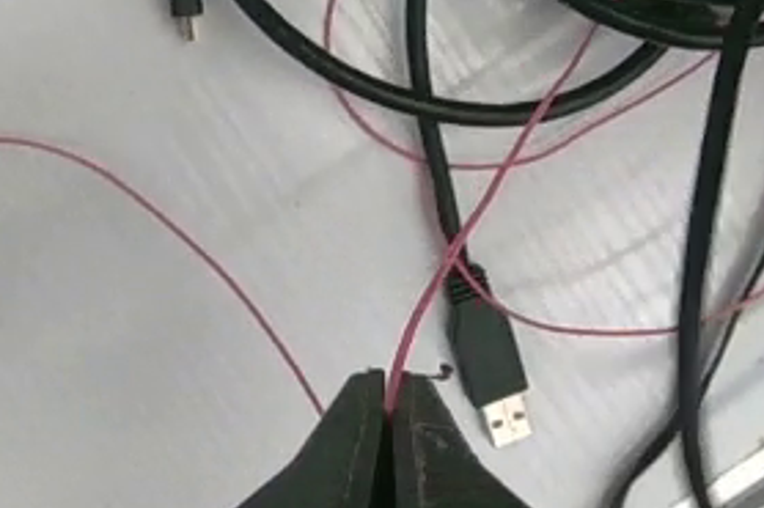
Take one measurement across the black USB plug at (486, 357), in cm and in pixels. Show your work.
Physical size ≈ 4.8 cm
Edges: (466, 279), (510, 444)
Size in pixels = √((510 - 466)² + (444 - 279)²) = 171 px
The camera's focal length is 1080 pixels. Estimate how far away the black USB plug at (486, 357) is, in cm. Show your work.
Depth = focal length · physical size / size in pixels = 1080 · 4.8 / 171 = 30.3 cm
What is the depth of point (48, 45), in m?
0.265
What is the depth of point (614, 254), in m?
0.288
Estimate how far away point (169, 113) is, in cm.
27.1
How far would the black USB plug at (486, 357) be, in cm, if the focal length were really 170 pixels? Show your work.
Depth = focal length · physical size / size in pixels = 170 · 4.8 / 171 = 4.8 cm
